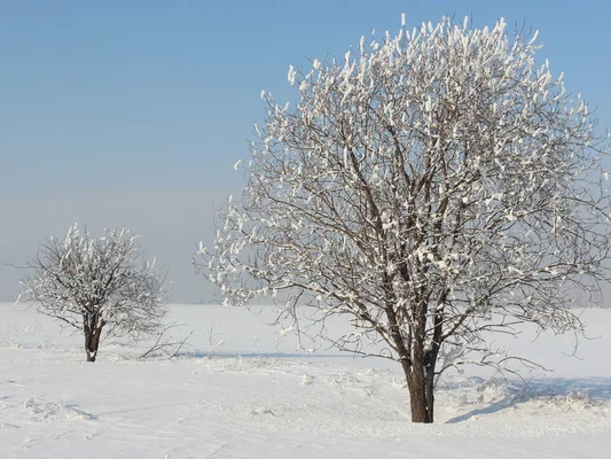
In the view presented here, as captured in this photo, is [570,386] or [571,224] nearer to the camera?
[571,224]

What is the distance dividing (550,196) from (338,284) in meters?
4.14

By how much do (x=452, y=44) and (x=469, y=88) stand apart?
3.80 feet

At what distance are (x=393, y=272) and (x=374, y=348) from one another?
83.3 feet

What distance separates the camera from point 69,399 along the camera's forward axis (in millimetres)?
13622

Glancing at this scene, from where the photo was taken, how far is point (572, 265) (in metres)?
11.9

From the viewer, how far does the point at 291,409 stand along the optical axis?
1337 cm

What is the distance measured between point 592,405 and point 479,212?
4937mm

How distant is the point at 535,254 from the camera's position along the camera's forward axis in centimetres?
1208

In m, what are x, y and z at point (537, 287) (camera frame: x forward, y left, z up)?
(12.62, -4.29, -1.07)

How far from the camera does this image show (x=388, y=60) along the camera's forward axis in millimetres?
12645

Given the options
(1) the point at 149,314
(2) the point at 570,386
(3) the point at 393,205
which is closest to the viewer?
(3) the point at 393,205

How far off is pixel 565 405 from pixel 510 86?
247 inches

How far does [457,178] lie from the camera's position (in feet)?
37.9

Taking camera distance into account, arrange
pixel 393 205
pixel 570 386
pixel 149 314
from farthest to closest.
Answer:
pixel 149 314
pixel 570 386
pixel 393 205

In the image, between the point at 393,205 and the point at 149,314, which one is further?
the point at 149,314

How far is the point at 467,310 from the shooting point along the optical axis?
12.1 metres

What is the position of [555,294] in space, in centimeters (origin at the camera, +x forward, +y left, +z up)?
(1278, -469, -122)

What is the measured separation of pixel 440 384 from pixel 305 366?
5.14m

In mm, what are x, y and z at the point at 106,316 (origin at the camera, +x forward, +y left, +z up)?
(22845, 6675, -2897)

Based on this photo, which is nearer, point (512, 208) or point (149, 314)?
point (512, 208)

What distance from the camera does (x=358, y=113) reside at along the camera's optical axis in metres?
12.1

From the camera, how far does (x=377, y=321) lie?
12.3 meters
